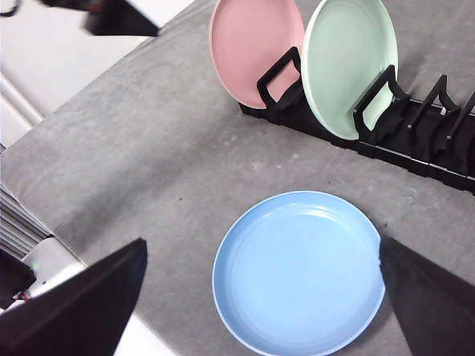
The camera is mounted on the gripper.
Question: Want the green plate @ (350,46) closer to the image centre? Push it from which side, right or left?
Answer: right

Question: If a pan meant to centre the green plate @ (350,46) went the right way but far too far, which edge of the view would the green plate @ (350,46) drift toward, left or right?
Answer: left

